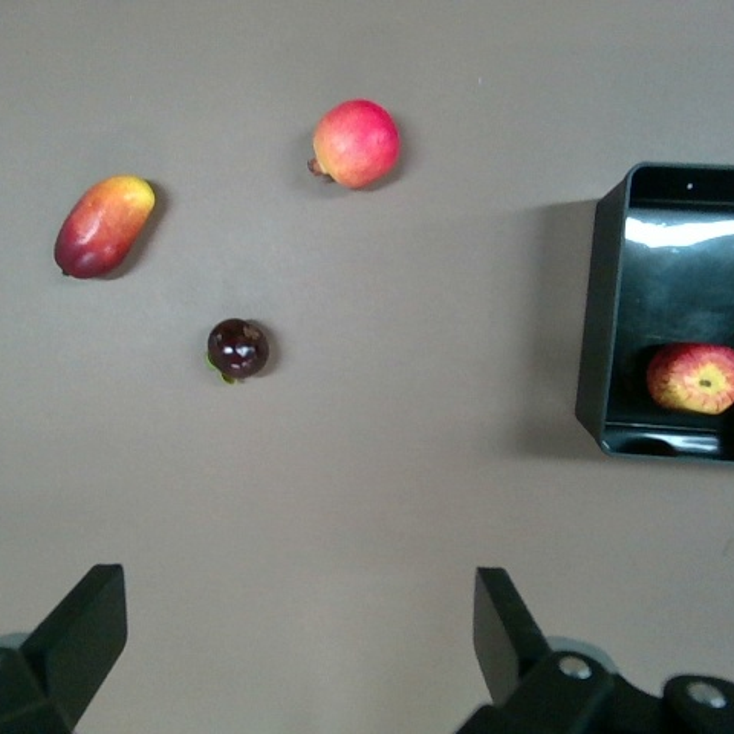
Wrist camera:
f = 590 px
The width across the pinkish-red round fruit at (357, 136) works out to 7.9 cm.
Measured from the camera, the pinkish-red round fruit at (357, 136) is 51.9 cm away.
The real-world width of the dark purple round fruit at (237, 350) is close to 5.6 cm.
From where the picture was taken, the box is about 57.0 cm away.
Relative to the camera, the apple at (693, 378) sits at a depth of 51.8 cm.
